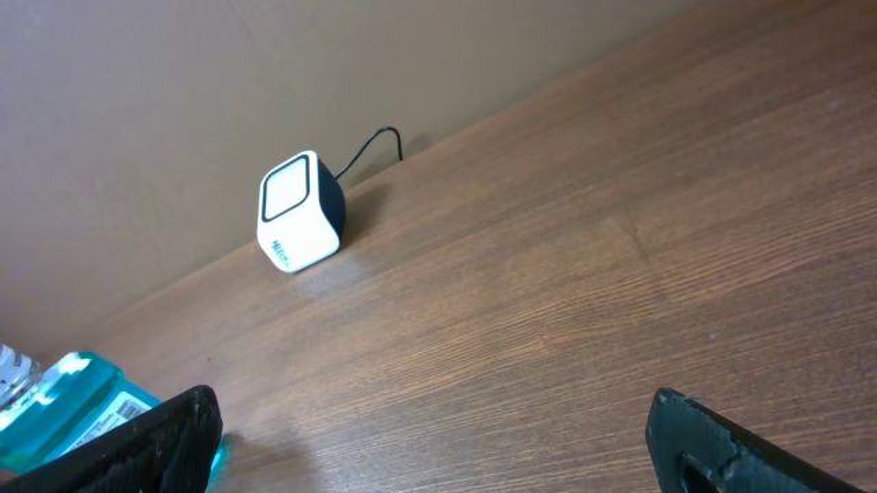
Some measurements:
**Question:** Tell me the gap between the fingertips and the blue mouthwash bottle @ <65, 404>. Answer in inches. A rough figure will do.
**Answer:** Roughly 12 inches.

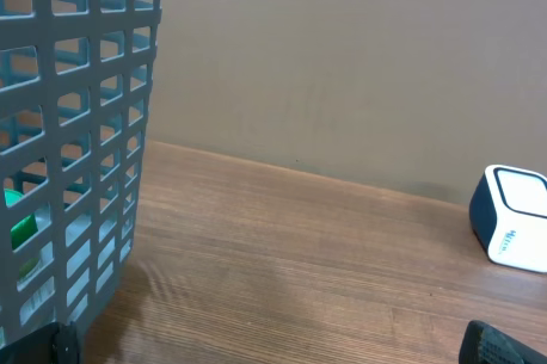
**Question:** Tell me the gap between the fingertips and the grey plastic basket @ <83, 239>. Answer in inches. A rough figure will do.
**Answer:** Roughly 6 inches.

